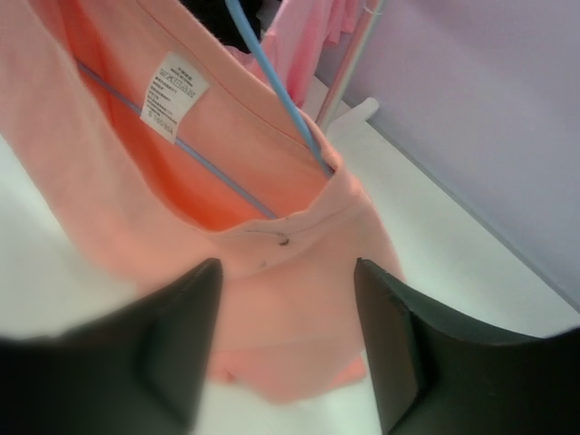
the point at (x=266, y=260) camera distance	21.3 cm
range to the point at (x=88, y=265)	43.8 cm
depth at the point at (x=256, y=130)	17.6 cm
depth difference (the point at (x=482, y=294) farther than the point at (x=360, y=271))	44.8 cm
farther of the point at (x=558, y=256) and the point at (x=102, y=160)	The point at (x=558, y=256)
